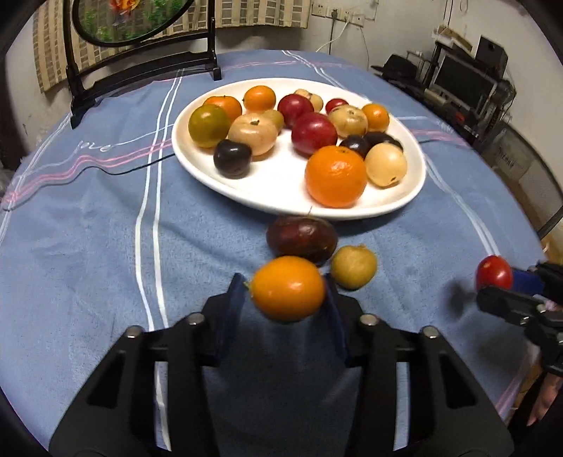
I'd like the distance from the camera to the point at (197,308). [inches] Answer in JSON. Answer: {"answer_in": 4.4}
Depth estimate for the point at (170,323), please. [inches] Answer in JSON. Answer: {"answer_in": 4.1}
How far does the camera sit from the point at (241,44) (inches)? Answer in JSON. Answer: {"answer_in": 31.4}
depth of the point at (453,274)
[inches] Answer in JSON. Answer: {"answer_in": 5.4}
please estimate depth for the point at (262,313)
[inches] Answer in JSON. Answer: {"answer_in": 4.5}
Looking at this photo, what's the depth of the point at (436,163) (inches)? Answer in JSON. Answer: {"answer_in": 8.9}
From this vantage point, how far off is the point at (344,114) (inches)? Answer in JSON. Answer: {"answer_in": 8.0}
